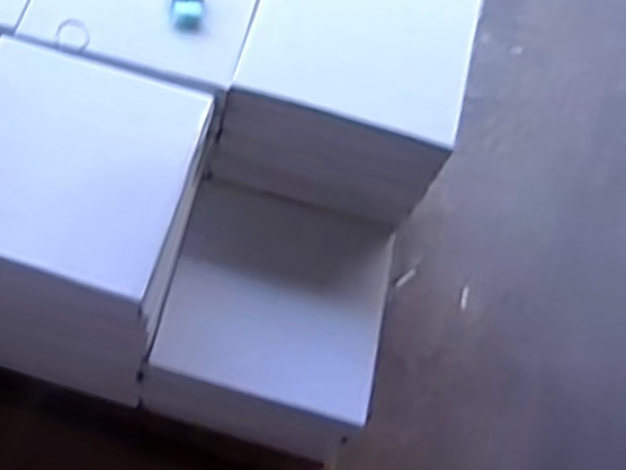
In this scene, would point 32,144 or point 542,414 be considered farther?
point 542,414

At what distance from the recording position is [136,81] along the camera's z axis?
1155 millimetres

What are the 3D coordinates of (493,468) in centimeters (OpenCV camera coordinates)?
(31.3, 41.1, 163.0)

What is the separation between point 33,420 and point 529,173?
1.164 metres

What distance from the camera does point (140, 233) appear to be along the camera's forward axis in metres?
1.056

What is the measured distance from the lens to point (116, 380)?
139.3cm

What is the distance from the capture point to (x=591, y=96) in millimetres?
2092

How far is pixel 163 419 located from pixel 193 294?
266mm

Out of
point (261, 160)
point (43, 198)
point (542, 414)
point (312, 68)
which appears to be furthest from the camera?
point (542, 414)

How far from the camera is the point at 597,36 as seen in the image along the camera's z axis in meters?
2.178

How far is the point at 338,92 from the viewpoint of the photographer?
122.0 cm

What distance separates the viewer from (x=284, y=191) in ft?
4.573

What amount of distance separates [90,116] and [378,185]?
47.4cm

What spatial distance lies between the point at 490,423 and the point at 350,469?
0.271m

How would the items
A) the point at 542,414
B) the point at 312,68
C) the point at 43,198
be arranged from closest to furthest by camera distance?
1. the point at 43,198
2. the point at 312,68
3. the point at 542,414

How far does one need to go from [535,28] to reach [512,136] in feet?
1.174

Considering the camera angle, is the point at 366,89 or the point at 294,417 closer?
the point at 366,89

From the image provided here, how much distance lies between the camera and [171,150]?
1.117 meters

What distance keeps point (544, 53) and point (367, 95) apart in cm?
103.5

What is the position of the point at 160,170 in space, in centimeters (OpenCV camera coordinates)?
(-20.2, -8.5, 110.6)

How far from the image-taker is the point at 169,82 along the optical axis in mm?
1160

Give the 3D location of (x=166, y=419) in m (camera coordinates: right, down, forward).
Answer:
(-0.248, 0.309, 1.431)

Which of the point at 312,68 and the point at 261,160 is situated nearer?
the point at 312,68
